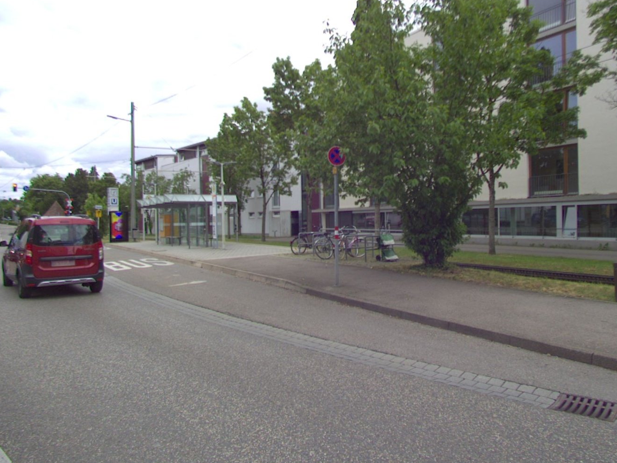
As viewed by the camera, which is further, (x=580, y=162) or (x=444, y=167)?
(x=580, y=162)

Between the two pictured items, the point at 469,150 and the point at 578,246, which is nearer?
the point at 469,150

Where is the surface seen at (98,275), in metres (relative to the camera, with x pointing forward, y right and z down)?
(10.05, -4.46, 0.91)

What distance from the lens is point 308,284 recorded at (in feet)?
34.2

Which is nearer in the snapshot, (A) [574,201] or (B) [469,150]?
(B) [469,150]

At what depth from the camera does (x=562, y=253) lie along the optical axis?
18.4 metres

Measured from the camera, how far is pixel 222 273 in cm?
1385

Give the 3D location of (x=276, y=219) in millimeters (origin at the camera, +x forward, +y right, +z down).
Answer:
(45536, -3100, -1131)

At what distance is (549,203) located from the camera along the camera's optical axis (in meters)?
21.9

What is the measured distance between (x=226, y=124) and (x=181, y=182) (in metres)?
24.4

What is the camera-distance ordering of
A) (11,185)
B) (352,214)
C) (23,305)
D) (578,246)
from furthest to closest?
(11,185), (352,214), (578,246), (23,305)

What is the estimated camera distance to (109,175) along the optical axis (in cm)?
7829

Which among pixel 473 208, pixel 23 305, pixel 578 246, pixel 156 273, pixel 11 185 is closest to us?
pixel 23 305

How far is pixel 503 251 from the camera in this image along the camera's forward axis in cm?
1987

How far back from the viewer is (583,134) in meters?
17.6

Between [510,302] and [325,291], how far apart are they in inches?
138

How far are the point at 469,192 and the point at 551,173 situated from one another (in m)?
17.8

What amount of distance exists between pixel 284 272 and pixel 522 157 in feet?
20.8

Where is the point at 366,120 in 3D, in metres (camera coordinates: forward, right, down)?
(9.42, 1.17, -2.18)

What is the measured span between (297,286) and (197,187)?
49.5 m

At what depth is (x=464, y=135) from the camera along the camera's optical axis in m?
9.71

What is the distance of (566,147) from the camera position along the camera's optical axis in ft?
73.7

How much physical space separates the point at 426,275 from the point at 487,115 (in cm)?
379
